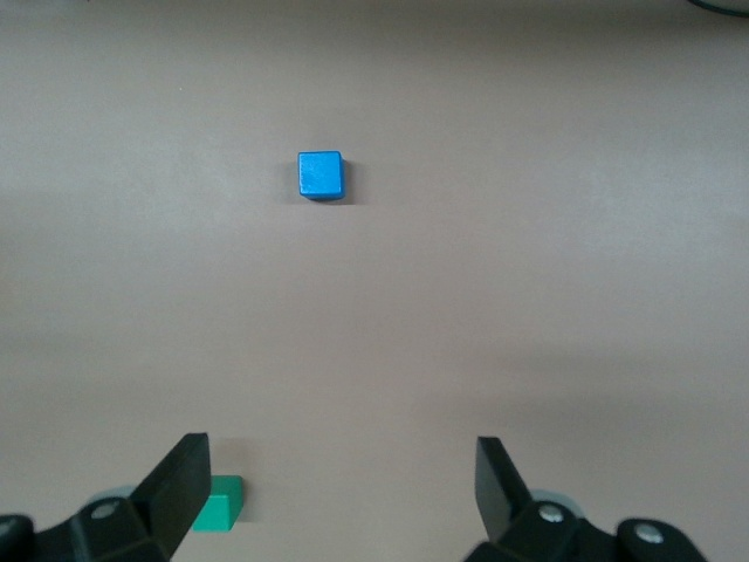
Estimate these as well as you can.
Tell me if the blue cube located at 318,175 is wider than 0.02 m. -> Yes.
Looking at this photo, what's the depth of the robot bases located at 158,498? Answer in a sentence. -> The depth is 0.114 m.
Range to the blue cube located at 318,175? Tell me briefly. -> Roughly 0.517 m.
